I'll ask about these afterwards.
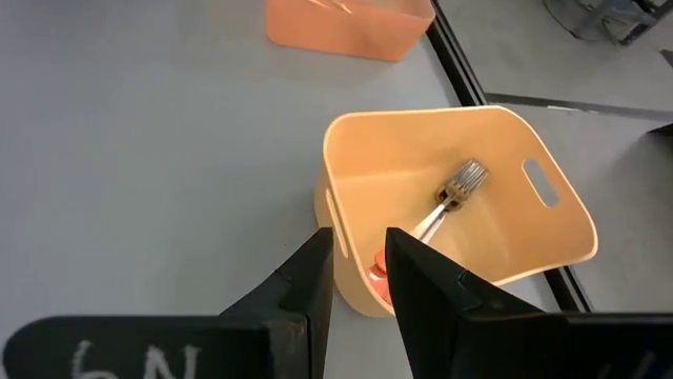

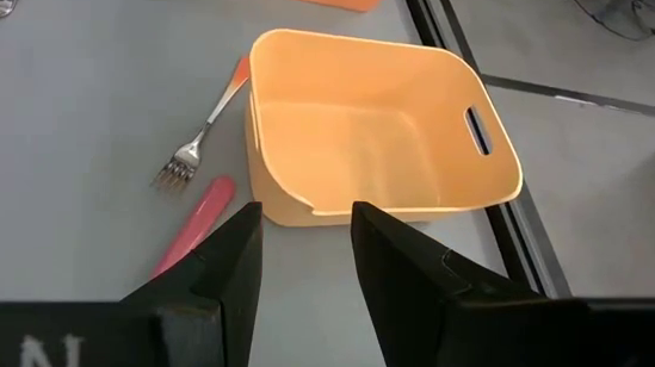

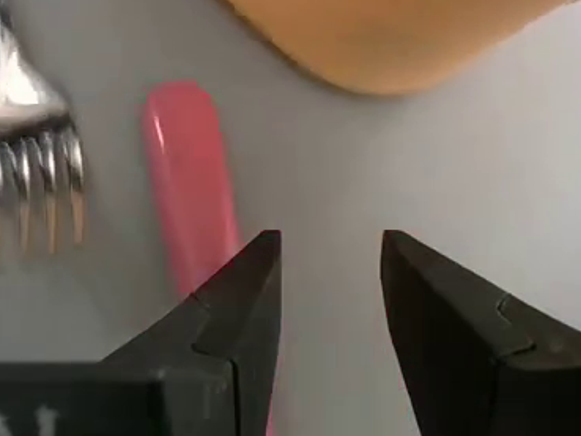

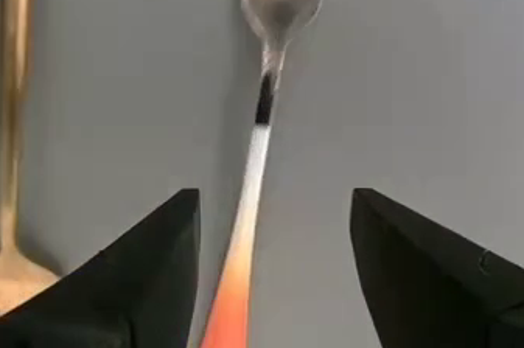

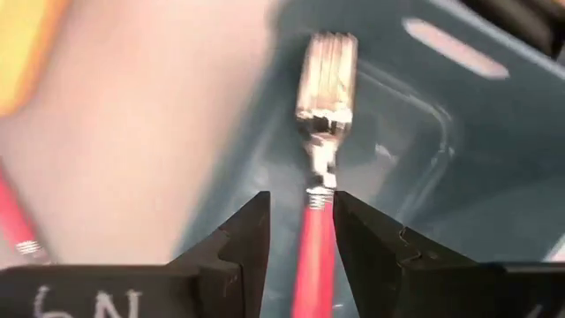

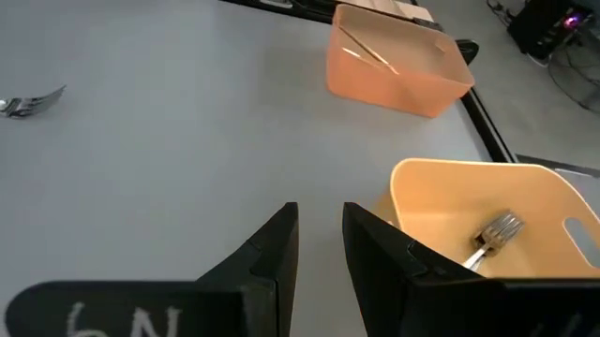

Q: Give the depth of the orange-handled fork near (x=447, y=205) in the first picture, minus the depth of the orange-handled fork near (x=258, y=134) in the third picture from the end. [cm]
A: 17.8
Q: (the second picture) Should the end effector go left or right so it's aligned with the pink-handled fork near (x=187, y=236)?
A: left
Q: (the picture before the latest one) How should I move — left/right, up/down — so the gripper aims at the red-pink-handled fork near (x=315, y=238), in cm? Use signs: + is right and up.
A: [1.0, -5.7]
